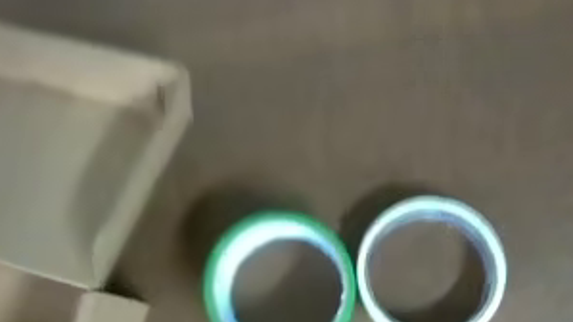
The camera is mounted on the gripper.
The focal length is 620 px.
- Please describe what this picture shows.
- The picture shows a slightly blurred view of a brown surface bearing an open, light-coloured box at the left and two ring-shaped tape rolls, one green and one white, side by side near the bottom.
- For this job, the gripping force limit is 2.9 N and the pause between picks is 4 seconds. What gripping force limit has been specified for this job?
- The specified gripping force limit is 2.9 N.
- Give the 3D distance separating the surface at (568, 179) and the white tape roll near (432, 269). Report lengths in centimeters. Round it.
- 11 cm.
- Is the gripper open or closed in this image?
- The state of the gripper cannot be determined, as no part of it is visible in the image.
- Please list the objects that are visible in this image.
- The visible objects are an open light-coloured box, a green tape roll and a white tape roll, all on a brown surface.
